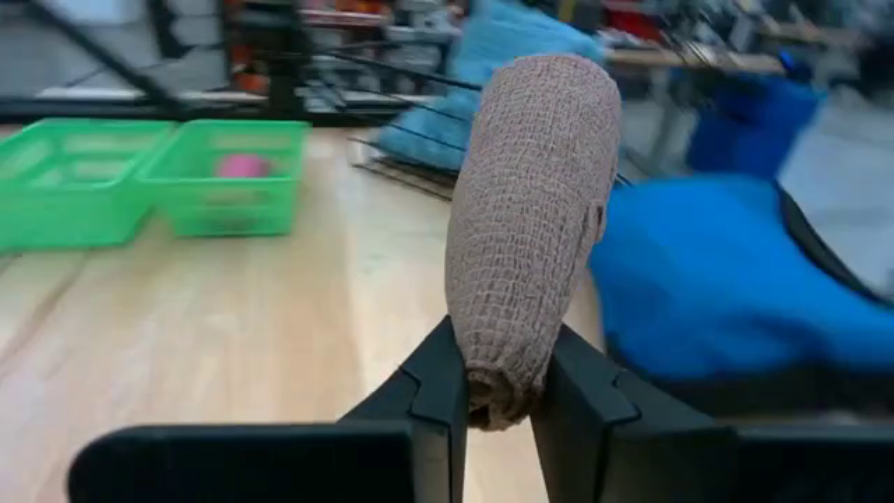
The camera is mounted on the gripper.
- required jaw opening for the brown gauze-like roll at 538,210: 1.2 inches
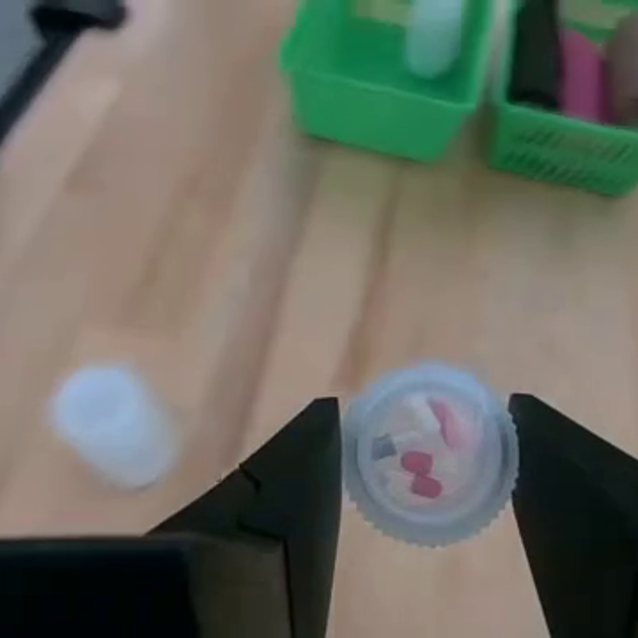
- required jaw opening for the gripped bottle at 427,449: 1.1 inches
